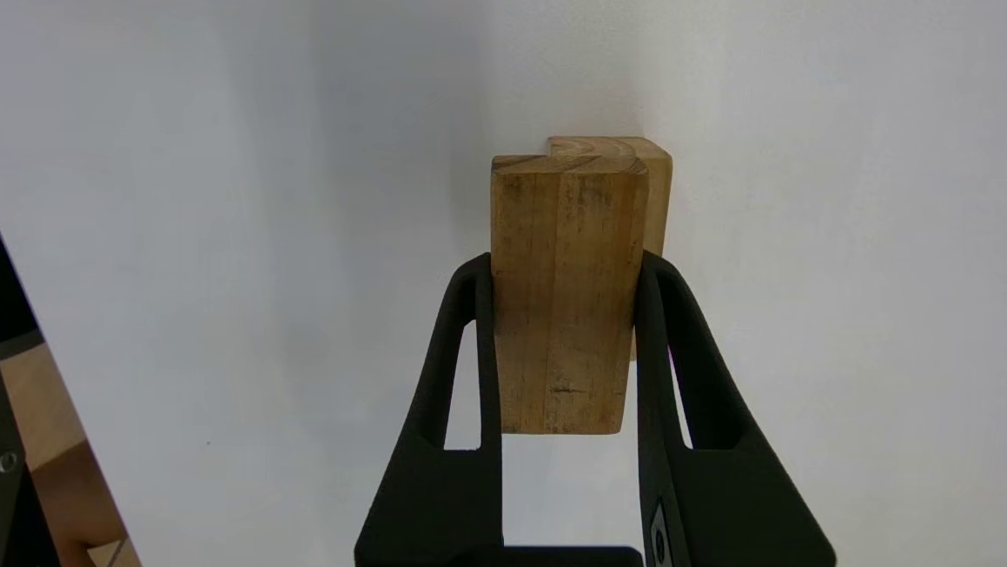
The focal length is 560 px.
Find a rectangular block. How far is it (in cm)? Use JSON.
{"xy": [567, 198], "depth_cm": 12.4}
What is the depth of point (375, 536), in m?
0.077
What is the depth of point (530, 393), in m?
0.146
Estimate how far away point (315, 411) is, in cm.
19.8
